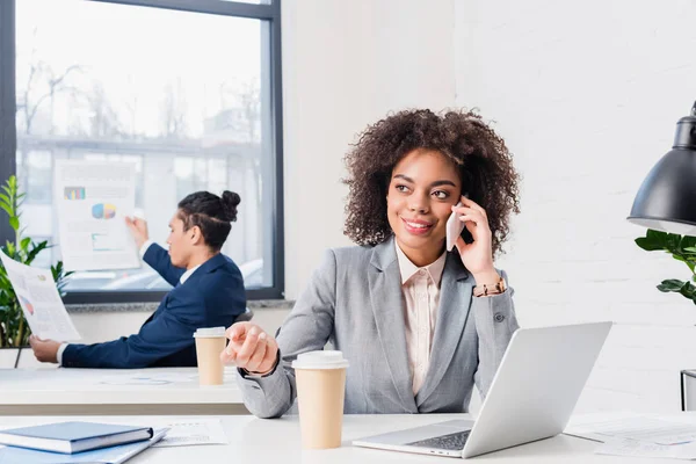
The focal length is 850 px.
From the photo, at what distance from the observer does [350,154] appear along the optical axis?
2.13 metres

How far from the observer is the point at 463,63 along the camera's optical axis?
411cm

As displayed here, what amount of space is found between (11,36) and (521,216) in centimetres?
234

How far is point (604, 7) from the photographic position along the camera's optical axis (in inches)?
119

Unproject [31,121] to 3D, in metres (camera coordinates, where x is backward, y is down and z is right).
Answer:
(-3.79, -0.49, -1.41)

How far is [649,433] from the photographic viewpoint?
1.37 meters

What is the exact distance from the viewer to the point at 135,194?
3928 mm

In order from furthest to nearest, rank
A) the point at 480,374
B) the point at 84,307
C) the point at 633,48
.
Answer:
1. the point at 84,307
2. the point at 633,48
3. the point at 480,374

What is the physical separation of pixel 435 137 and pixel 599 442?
85 centimetres

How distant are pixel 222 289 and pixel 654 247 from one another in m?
1.53

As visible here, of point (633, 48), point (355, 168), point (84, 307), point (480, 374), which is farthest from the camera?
point (84, 307)

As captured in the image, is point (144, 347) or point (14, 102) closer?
point (144, 347)

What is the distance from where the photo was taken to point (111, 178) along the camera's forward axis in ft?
12.4

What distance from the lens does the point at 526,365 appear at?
1.17 meters

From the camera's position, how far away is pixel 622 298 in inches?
113

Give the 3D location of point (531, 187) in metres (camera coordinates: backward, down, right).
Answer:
(-3.46, -0.18, 0.75)

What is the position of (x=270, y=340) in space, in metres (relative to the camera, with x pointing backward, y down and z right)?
(-1.50, 0.19, -0.14)

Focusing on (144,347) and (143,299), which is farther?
(143,299)

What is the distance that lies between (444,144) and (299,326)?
525 mm

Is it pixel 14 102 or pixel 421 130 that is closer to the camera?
pixel 421 130

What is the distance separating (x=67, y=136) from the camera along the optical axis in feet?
12.6

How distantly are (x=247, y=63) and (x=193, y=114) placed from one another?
0.39 m

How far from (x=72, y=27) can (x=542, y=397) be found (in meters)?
3.27
